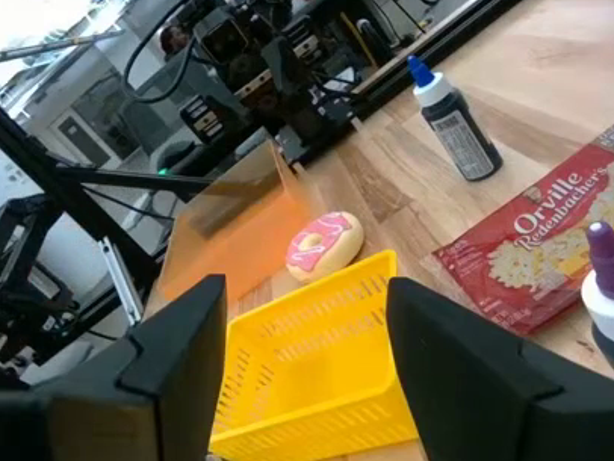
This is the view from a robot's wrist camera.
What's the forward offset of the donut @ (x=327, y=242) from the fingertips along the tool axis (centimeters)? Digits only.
32.2
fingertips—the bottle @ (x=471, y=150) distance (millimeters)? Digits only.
347
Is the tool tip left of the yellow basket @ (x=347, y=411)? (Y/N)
Y
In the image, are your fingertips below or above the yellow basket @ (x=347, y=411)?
above
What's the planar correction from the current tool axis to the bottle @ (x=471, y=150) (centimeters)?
right: 16.3, down: 4.0
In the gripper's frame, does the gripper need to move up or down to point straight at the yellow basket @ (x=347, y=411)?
down
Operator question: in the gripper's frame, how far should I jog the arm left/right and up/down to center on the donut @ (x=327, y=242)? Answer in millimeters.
right: 49, down: 132
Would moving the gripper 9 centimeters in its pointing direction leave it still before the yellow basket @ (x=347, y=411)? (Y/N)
Y
